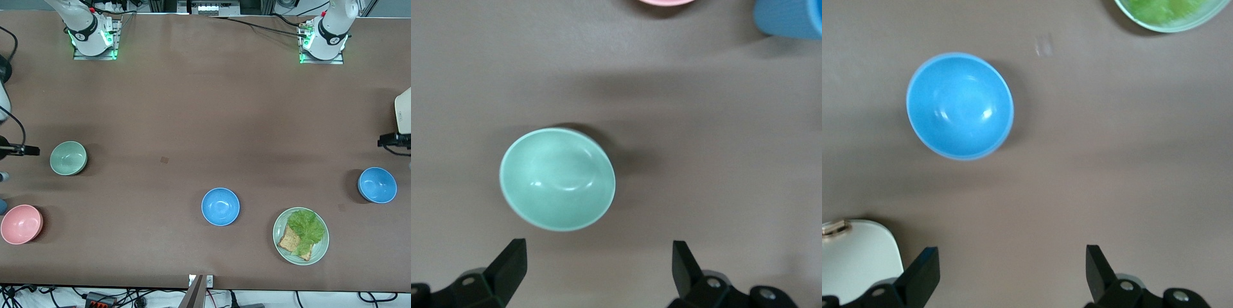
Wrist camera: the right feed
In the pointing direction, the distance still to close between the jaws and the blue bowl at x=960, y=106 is 0.213m.
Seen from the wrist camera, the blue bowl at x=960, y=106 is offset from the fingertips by 0.092m to the left.
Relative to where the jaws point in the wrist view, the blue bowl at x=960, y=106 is 0.118m up.
